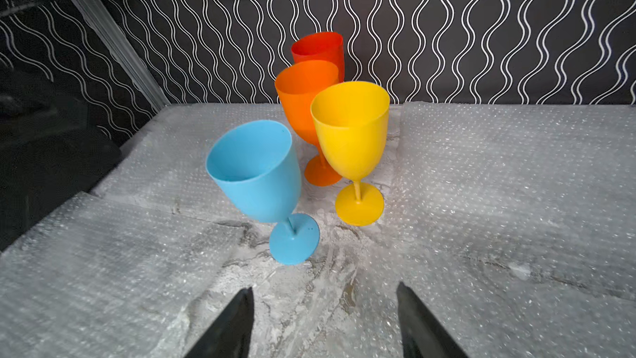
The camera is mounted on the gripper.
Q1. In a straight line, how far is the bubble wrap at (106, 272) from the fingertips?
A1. 43.8 centimetres

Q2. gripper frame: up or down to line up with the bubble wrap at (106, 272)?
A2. Down

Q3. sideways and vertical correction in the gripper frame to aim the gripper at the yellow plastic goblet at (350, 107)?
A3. Right: 2.3 centimetres, up: 2.1 centimetres

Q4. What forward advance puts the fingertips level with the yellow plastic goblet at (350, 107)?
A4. 22.7 centimetres

